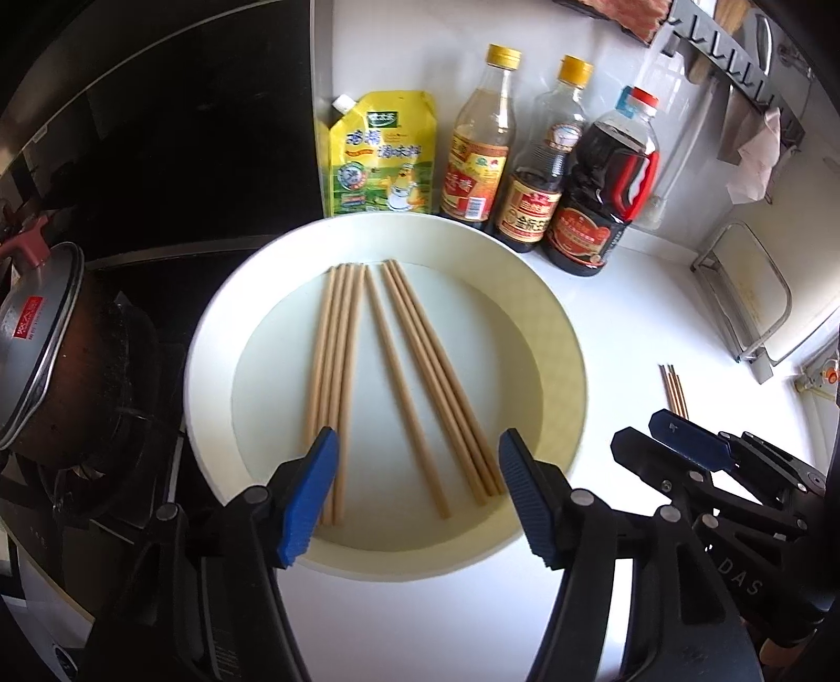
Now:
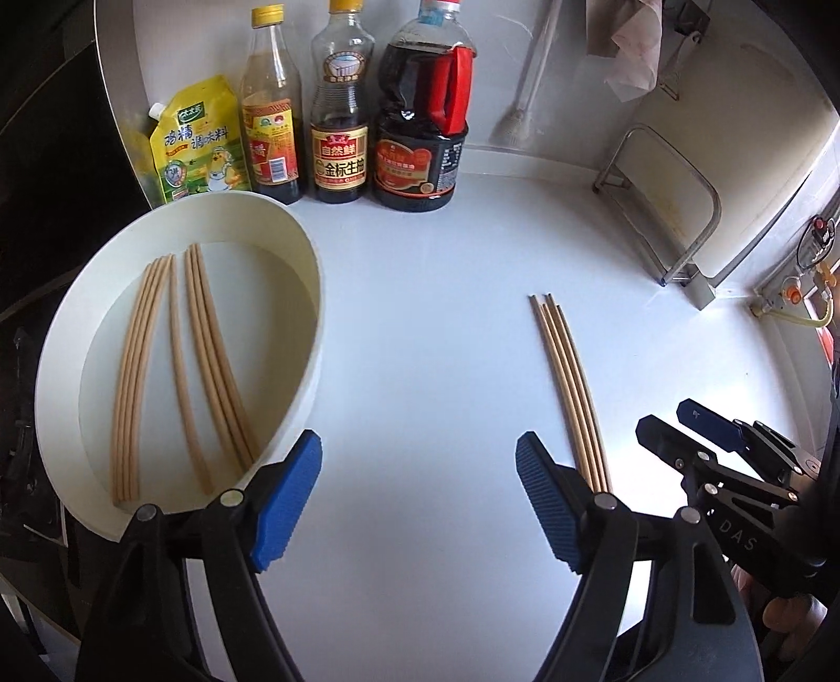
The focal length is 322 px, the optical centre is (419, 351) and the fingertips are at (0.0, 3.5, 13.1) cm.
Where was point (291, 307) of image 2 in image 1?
[512, 348]
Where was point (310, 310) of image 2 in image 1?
[529, 354]
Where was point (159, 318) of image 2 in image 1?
[362, 329]
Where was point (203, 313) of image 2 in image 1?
[423, 333]
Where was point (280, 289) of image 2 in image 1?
[498, 328]
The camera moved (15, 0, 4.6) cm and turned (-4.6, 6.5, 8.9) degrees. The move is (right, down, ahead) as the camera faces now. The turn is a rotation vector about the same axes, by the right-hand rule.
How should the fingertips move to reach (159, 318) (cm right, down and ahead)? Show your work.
Same point in image 1: (362, 329)
Lens distortion: too large to triangulate
Estimated depth: about 21.9 cm
Right of the camera: about -23.4 cm
Down from the camera: about -3.0 cm
Offset = (right, down, depth) - fingertips = (-23.4, -3.0, 21.9) - (0.0, 3.5, 13.1) = (-23.4, -6.5, 8.8) cm
Between the fingers? no
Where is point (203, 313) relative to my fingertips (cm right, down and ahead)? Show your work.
Same point in image 1: (423, 333)
Lens distortion: too large to triangulate
Estimated depth: about 22.4 cm
Right of the camera: about -18.0 cm
Down from the camera: about -3.2 cm
Offset = (right, down, depth) - fingertips = (-18.0, -3.2, 22.4) - (0.0, 3.5, 13.1) = (-18.0, -6.7, 9.3) cm
Between the fingers? no
